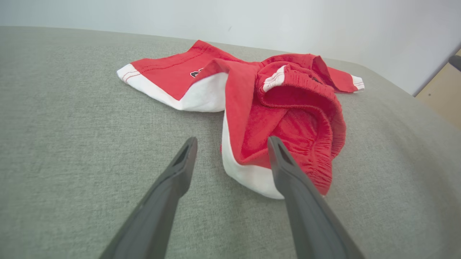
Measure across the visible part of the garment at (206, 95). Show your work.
Actual size ≈ 26.2 cm
Edge pixels: (122, 67), (343, 143)
Size in the image = sqrt((343 - 122)^2 + (143 - 67)^2) = 234 px
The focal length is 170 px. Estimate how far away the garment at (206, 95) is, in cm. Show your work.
Depth = focal length * actual size / size in the image = 170 * 26.2 / 234 = 19.0 cm
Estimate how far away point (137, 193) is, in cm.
13.1
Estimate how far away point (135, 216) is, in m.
0.062
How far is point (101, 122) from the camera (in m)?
0.160
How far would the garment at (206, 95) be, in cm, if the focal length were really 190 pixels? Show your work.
Depth = focal length * actual size / size in the image = 190 * 26.2 / 234 = 21.3 cm
